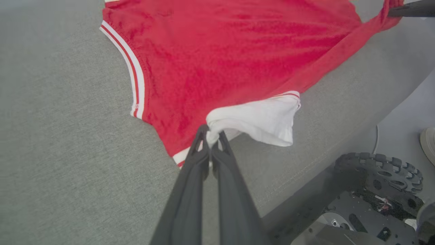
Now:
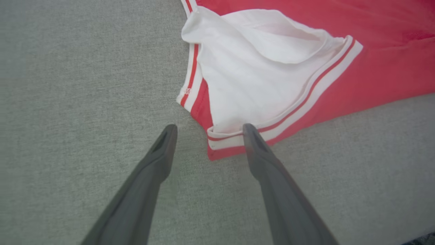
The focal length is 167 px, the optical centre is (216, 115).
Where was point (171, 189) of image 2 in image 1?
[145, 175]
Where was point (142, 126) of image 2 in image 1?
[112, 140]
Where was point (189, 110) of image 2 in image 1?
[140, 118]
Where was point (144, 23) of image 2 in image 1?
[91, 69]
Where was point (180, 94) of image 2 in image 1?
[132, 109]
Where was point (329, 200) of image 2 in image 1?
[253, 146]
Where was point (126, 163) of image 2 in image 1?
[107, 169]
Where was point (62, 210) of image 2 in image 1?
[67, 220]
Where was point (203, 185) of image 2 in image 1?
[167, 165]
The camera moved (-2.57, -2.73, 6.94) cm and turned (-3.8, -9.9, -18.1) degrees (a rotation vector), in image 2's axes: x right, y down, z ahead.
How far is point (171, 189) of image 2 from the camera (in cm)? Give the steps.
Same point in image 1: (145, 175)
Lens distortion: small
Without the rotation = (145, 175) rotated by (3.8, 9.9, 18.1) degrees = (166, 141)
Parallax in y = 141 - 189 = -48 px
Pixels from centre = 141 - 115 = 26 px
Depth = (focal length * move down - pixels from centre * move ahead) / parallax = (167 * (-2.73) - 26 * 6.94) / (-48) = (-455.91 - 180.44) / (-48) = -636.35 / (-48) = 13.3 cm
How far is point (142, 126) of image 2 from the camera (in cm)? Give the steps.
Same point in image 1: (112, 140)
Lens distortion: small
Without the rotation = (112, 140) rotated by (3.8, 9.9, 18.1) degrees = (148, 101)
Parallax in y = 101 - 126 = -25 px
Pixels from centre = 101 - 115 = -14 px
Depth = (focal length * move down - pixels from centre * move ahead) / parallax = (167 * (-2.73) - (-14) * 6.94) / (-25) = (-455.91 - (-97.16)) / (-25) = -358.75 / (-25) = 14.3 cm
